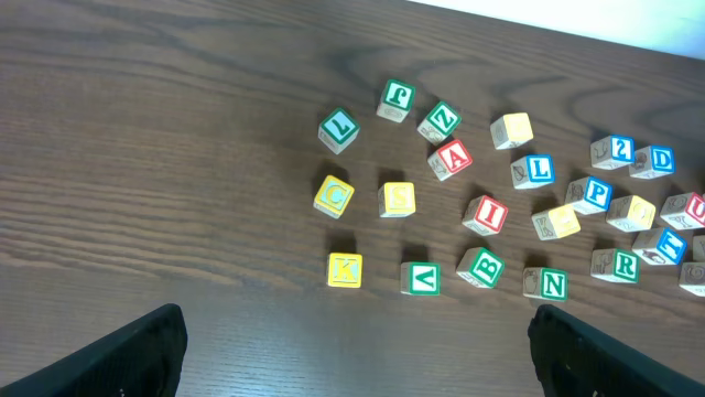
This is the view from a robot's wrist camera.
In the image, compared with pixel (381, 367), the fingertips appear higher.
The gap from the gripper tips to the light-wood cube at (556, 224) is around 34.9 centimetres.
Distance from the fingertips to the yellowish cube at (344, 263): 23.7 centimetres.
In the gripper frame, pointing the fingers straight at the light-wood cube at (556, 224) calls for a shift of 21.1 centimetres right and 11.5 centimetres down.
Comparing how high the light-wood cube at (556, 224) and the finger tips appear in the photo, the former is higher.
